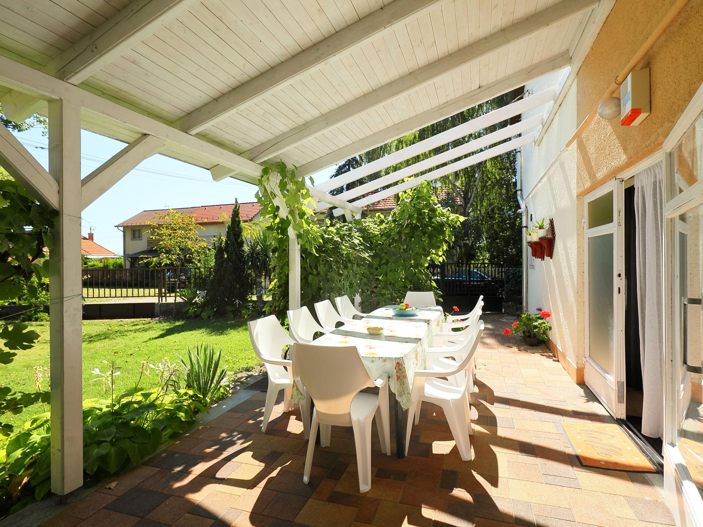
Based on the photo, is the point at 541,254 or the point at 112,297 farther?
the point at 112,297

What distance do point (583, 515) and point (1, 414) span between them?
302 centimetres

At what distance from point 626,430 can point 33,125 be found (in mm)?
10127

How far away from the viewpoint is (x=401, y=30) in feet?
9.29

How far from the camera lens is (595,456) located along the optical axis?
2.59 meters

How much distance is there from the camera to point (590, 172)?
3703mm

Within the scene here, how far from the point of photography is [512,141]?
6695 mm

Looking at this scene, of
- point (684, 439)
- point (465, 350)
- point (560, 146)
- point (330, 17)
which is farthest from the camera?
point (560, 146)

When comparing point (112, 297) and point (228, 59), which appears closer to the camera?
point (228, 59)

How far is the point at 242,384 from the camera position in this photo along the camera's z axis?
4.32 metres

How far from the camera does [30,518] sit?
6.63 ft

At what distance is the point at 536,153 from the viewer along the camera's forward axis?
7.04 m

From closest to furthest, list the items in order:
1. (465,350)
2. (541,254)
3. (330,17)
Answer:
(330,17), (465,350), (541,254)

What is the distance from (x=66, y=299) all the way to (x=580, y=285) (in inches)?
180

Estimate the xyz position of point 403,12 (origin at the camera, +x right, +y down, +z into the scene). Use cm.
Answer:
(34, -164, 251)

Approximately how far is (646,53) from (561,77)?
2.82 meters

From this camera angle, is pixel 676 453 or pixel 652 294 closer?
pixel 676 453

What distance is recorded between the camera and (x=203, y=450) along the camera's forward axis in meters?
2.77

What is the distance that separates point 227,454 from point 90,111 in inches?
96.1

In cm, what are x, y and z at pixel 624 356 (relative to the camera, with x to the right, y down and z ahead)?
(223, 76, 313)

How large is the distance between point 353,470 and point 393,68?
3.12 meters

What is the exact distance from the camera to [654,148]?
2.43 m

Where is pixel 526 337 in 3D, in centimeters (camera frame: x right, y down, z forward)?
(279, 118, 612)
